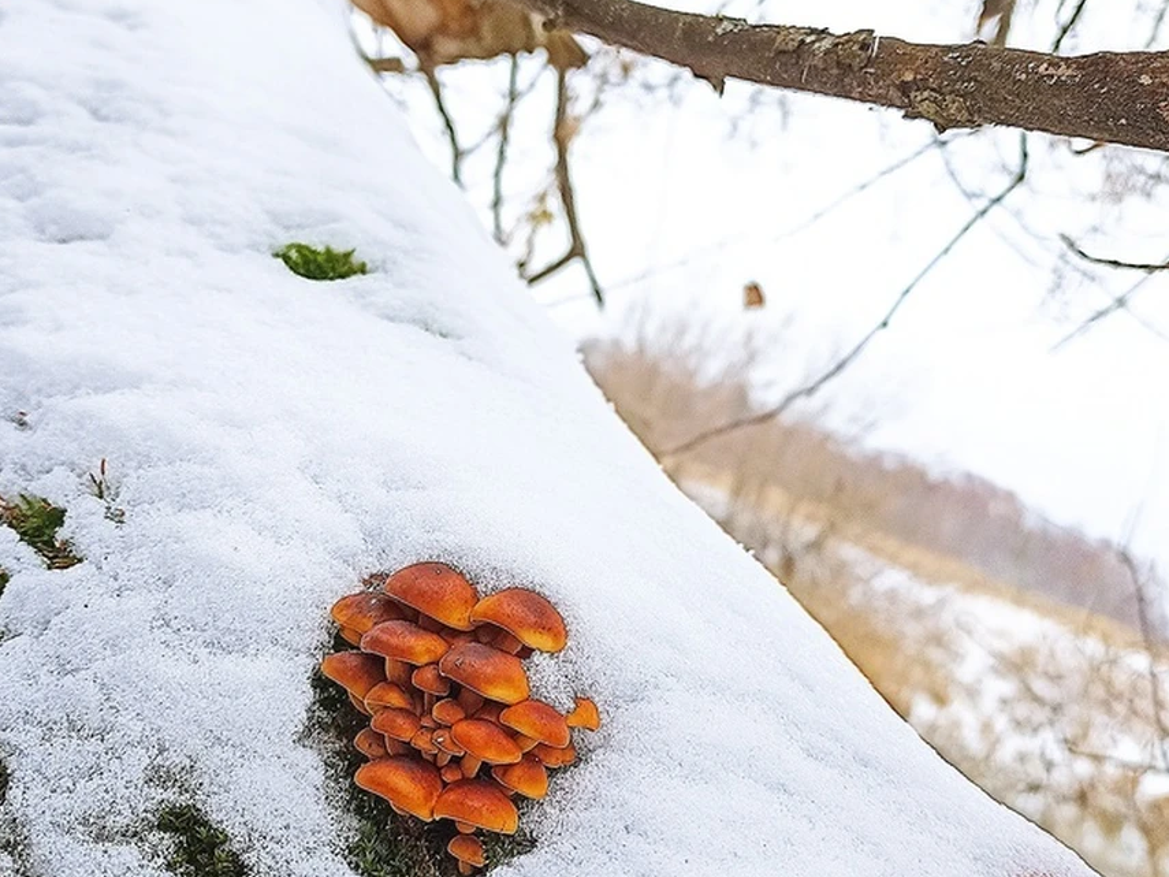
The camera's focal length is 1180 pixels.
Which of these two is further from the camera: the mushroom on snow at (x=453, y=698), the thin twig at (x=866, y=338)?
The thin twig.
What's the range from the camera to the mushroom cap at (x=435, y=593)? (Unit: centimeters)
49.1 centimetres.
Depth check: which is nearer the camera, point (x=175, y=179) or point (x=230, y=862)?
Point (x=230, y=862).
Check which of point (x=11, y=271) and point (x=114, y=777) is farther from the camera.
Point (x=11, y=271).
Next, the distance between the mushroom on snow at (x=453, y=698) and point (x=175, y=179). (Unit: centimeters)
41.5 centimetres.
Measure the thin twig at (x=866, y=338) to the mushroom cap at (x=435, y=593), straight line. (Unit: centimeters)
70.4 centimetres.
